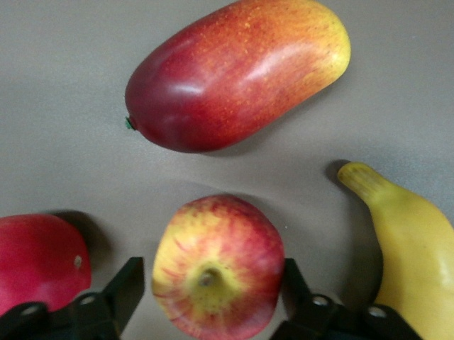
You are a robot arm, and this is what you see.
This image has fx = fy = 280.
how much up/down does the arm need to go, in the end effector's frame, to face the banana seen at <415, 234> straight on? Up: 3.0 centimetres.
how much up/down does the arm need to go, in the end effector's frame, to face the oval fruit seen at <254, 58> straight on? Up: 11.7 centimetres.
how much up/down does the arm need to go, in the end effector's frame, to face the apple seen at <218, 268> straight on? Up: 2.0 centimetres.
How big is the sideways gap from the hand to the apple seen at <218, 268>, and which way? Right: 0.5 centimetres.
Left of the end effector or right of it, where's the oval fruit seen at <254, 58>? Right.
